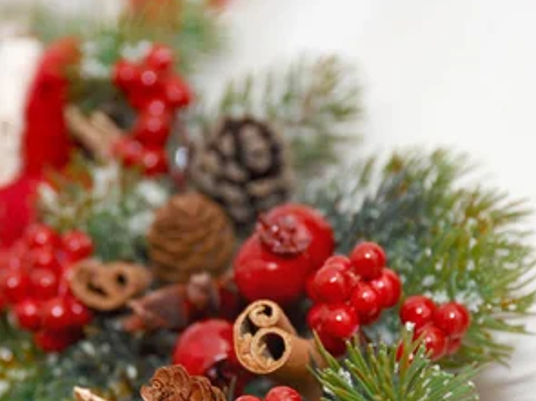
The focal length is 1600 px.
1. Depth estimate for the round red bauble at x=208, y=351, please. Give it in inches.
20.5 inches
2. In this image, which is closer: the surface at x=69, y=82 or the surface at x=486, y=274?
the surface at x=486, y=274
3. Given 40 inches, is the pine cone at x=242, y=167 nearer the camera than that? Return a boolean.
true
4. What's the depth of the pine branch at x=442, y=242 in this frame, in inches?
21.7 inches
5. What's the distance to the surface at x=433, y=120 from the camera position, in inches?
25.6 inches
